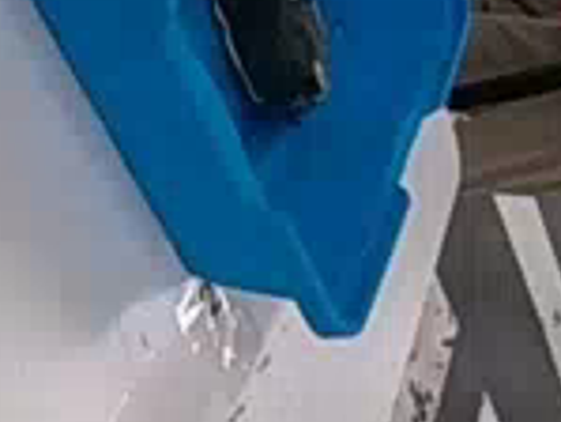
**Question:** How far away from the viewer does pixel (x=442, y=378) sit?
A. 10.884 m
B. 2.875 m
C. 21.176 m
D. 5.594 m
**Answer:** B. 2.875 m

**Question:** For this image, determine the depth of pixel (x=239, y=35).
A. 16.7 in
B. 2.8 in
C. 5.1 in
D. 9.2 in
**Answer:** A. 16.7 in

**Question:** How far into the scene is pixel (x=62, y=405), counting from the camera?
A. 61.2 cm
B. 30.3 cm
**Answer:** B. 30.3 cm

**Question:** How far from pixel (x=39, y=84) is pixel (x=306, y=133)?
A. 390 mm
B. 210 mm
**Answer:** B. 210 mm

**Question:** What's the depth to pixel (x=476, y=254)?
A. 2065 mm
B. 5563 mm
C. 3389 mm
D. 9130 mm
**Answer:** C. 3389 mm

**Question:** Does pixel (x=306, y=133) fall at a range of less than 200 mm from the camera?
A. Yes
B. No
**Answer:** B. No

